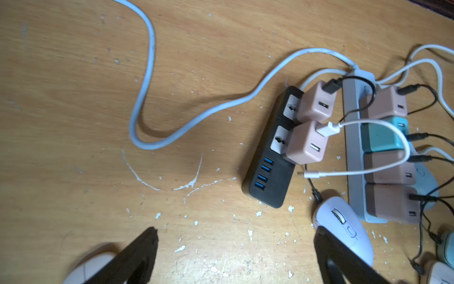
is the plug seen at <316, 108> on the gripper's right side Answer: yes
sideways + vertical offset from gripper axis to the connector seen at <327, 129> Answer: I'd say 0.098 m to the right and 0.026 m up.
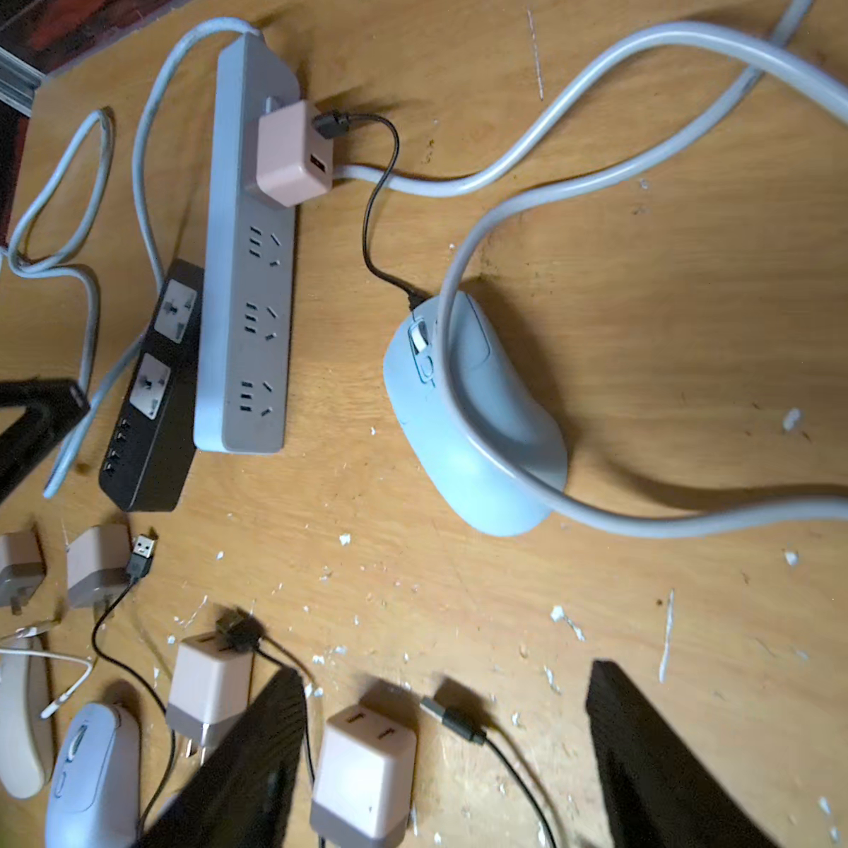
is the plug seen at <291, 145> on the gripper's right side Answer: no
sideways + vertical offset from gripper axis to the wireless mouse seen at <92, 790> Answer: I'd say 0.219 m to the left and 0.237 m down.
